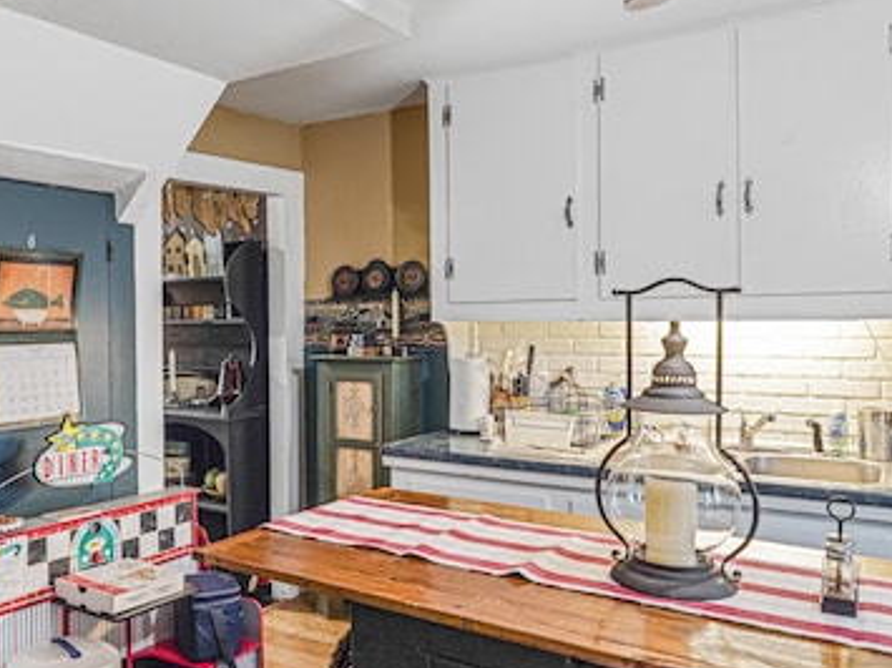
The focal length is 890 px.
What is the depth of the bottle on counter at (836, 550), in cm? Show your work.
Edge pixels: (839, 496), (839, 616)
Actual span ≈ 18.7 cm
Apparent span = 616 - 496 = 120 px
Distance from the camera = focal length * actual span / apparent span = 890 * 18.7 / 120 = 138.7 cm
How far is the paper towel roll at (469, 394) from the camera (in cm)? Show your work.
Edge pixels: (468, 355), (468, 433)
Actual span ≈ 33.3 cm
Apparent span = 433 - 355 = 78 px
Distance from the camera = focal length * actual span / apparent span = 890 * 33.3 / 78 = 380.0 cm
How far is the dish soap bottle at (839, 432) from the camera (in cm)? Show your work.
Edge pixels: (838, 408), (838, 456)
Actual span ≈ 16.9 cm
Apparent span = 456 - 408 = 48 px
Distance from the camera = focal length * actual span / apparent span = 890 * 16.9 / 48 = 313.4 cm
